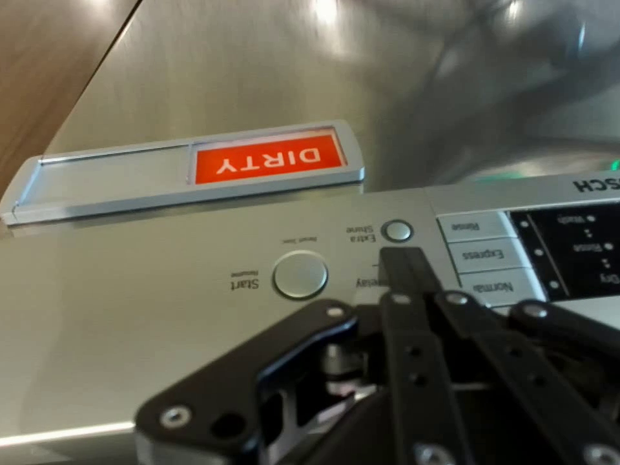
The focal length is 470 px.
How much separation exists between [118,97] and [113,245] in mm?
184

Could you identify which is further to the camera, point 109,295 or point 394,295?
point 109,295

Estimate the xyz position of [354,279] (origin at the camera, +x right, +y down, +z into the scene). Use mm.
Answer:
(17, 18, 181)

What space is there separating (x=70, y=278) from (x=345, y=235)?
0.11 m

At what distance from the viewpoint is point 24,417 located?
0.515ft

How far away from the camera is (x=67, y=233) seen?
21.3cm

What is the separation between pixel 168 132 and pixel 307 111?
0.09 m

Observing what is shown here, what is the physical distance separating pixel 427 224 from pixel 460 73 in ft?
0.70

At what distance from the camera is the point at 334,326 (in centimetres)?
11.4

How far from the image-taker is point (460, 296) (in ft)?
0.42

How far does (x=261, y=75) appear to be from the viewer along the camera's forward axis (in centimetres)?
36.8

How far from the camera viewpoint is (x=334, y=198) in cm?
21.3

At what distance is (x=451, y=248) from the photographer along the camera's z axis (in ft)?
0.62

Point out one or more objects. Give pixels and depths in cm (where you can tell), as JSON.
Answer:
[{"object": "large round Start button", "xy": [300, 274], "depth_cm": 18.3}, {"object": "Delay label", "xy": [371, 283]}, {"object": "small round Extra Shine button", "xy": [396, 230], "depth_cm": 19.6}, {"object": "red DIRTY sign", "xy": [267, 157], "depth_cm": 25.0}]

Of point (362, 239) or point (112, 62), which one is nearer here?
point (362, 239)

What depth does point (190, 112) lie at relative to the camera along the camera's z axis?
32.5 cm

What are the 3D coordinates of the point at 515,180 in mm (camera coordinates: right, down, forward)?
(94, -24, 216)
